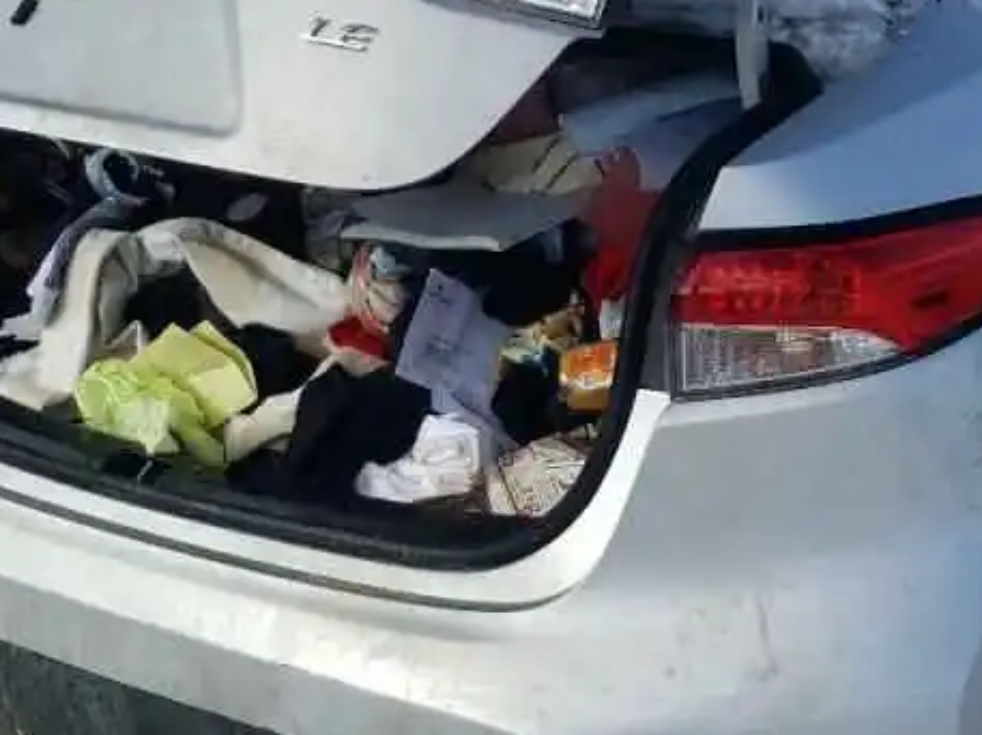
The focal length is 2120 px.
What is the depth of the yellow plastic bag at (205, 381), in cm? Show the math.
Edges: (163, 331), (248, 409)
Physical size ≈ 14.6 cm
Apparent size = √((248 - 163)² + (409 - 331)²) = 115 px
Depth = focal length × physical size / apparent size = 2120 × 14.6 / 115 = 269.1 cm
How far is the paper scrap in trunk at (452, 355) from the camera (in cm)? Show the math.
Edges: (435, 269), (501, 442)
Physical size ≈ 22.6 cm
Apparent size = √((501 - 435)² + (442 - 269)²) = 185 px
Depth = focal length × physical size / apparent size = 2120 × 22.6 / 185 = 259.0 cm
